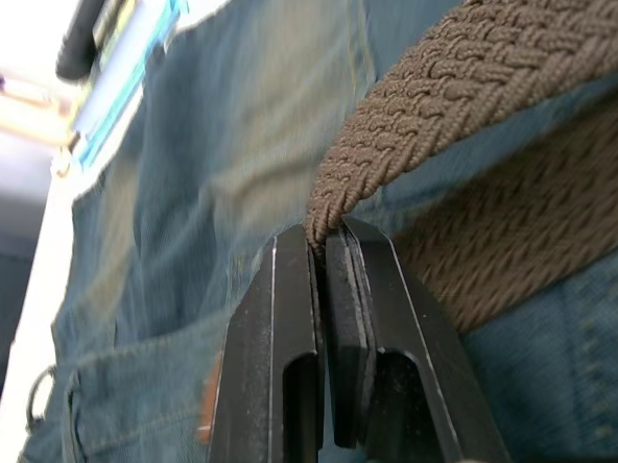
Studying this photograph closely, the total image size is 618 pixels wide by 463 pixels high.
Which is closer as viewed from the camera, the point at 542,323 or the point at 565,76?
the point at 565,76

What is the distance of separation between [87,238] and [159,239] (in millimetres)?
249

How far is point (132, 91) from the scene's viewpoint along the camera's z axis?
499 mm

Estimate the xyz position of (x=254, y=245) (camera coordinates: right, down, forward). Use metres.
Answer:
(-0.027, 0.007, 0.196)

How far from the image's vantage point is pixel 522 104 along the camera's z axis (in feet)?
0.209

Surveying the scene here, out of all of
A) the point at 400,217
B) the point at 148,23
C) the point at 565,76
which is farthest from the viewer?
the point at 148,23

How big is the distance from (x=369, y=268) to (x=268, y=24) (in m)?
0.232

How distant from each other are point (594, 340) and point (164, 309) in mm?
211

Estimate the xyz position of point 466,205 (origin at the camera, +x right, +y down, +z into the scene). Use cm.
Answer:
(3.6, -0.6, 9.5)

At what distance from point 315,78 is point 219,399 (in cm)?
17.0

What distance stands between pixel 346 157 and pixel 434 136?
0.66 inches

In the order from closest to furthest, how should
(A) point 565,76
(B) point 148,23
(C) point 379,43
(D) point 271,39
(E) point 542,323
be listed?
(A) point 565,76, (E) point 542,323, (C) point 379,43, (D) point 271,39, (B) point 148,23

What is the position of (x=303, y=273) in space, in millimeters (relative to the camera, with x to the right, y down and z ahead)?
(-1, 7, 69)

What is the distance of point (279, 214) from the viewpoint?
190 millimetres

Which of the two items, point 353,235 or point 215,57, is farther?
point 215,57

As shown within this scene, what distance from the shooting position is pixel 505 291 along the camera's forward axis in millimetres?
85

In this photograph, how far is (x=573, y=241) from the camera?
8.0 cm

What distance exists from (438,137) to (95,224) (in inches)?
18.12

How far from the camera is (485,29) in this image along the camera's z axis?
6.8 centimetres

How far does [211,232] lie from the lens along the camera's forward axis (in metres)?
0.227

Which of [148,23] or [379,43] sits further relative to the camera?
[148,23]

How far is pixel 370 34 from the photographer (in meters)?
0.173

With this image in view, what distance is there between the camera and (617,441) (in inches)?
3.03
